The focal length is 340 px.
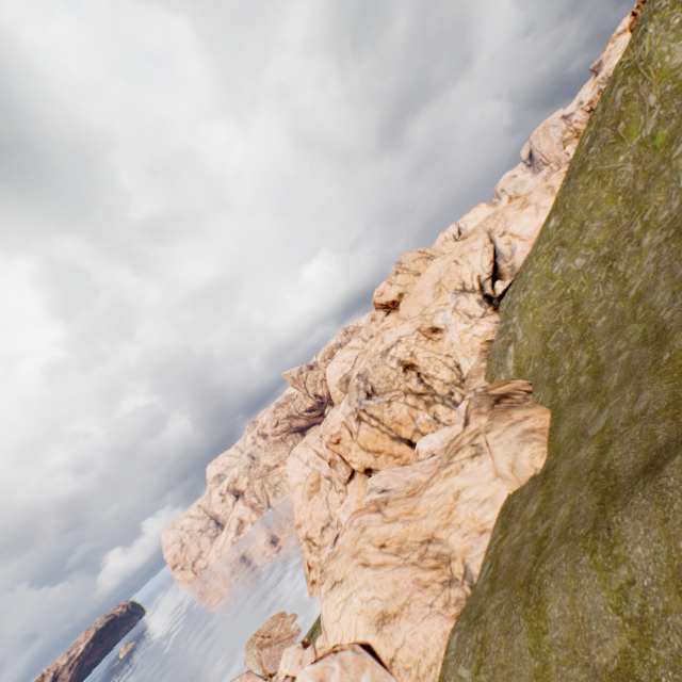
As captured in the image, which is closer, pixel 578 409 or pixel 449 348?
pixel 578 409

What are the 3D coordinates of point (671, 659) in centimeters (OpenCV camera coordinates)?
(586, 563, 604)

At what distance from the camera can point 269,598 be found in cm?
6994

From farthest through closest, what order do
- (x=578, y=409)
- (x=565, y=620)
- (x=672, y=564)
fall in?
(x=578, y=409)
(x=565, y=620)
(x=672, y=564)

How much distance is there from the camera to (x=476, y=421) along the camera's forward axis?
2397cm

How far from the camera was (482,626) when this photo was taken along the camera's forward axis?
12.1 m

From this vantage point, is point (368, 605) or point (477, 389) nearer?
point (368, 605)

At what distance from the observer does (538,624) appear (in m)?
9.55

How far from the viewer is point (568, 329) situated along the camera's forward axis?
76.1ft

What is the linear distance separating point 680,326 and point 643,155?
18.1 m

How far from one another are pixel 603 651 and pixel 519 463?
10.3 metres

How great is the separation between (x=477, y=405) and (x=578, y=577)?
16.7 metres

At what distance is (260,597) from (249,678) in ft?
151

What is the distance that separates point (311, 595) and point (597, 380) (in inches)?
2334

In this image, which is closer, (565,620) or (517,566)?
(565,620)

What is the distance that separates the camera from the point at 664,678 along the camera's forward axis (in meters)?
6.05

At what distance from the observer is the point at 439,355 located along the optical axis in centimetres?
4234

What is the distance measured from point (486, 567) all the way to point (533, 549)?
3.98m

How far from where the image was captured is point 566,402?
1833 cm

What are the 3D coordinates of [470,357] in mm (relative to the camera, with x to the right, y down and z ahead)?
(15555, 1984, 40969)

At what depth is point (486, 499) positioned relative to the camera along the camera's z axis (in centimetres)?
1894

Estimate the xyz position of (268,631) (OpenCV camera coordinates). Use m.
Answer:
(-11.79, 46.89, 55.06)

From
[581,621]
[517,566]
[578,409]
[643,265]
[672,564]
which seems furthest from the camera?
[643,265]
